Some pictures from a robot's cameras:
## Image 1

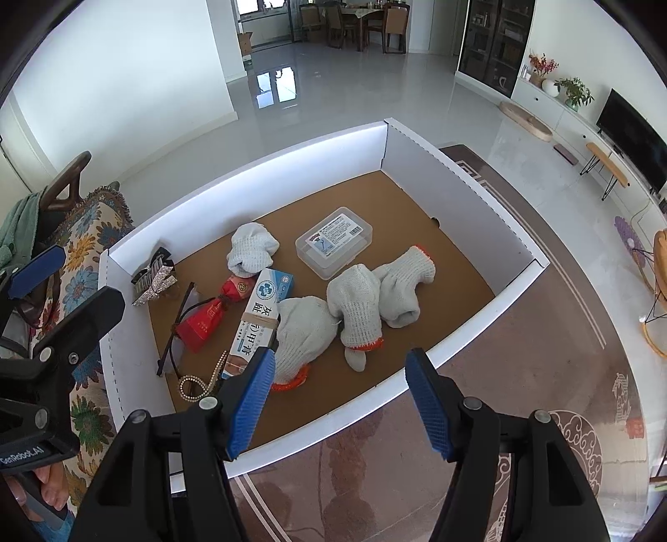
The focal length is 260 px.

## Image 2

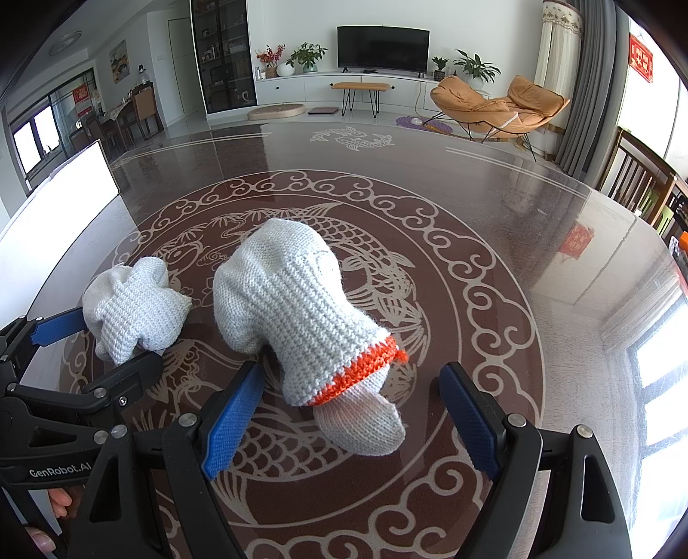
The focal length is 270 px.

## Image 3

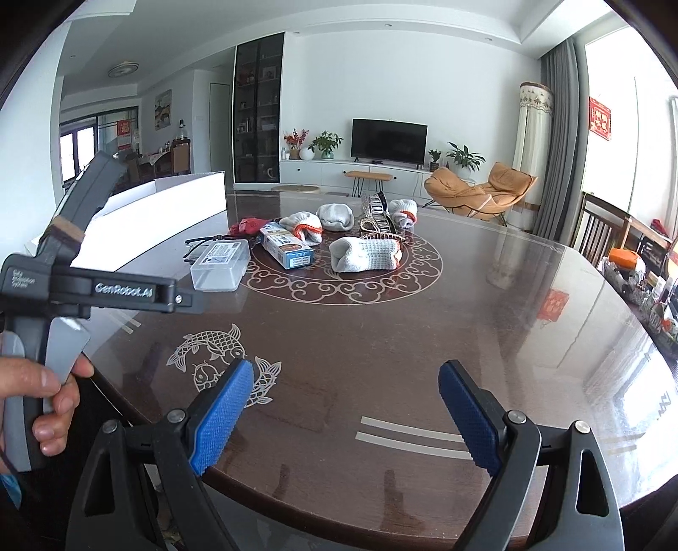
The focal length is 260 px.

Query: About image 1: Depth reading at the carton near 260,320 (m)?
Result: By my estimate, the carton near 260,320 is 0.255 m from the camera.
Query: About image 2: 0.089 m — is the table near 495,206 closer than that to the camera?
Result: nope
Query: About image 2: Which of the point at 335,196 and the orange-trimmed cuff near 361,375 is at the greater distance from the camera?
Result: Depth comparison of the point at 335,196 and the orange-trimmed cuff near 361,375: the farther is the point at 335,196.
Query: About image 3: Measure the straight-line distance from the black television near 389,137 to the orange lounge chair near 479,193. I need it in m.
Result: Straight-line distance, the black television near 389,137 to the orange lounge chair near 479,193: 1.508 m.
